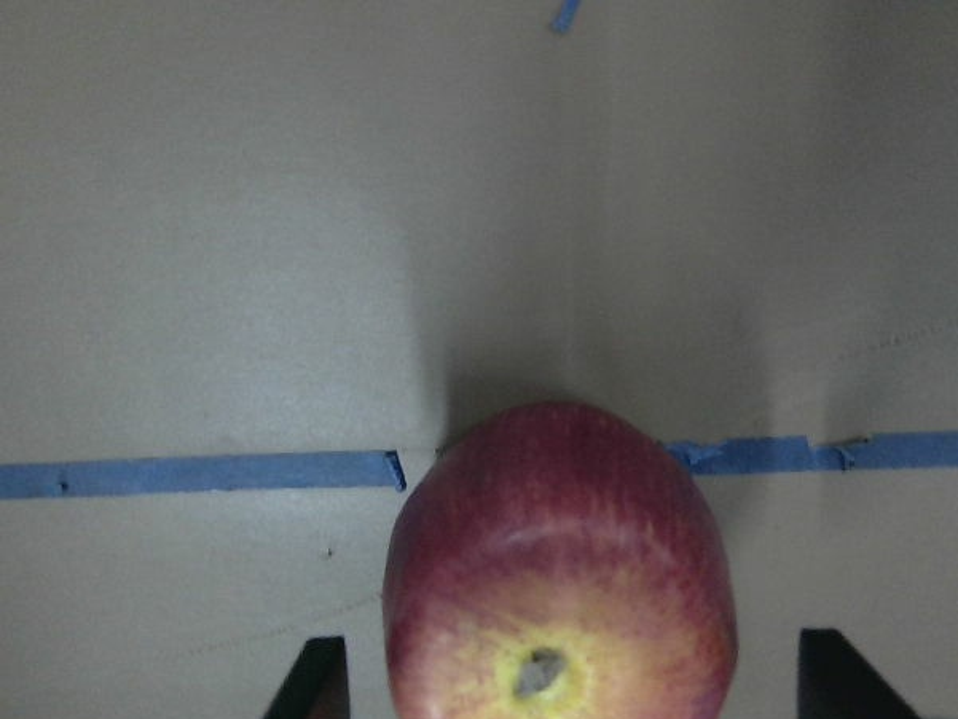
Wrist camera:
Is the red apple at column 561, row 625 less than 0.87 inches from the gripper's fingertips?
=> No.
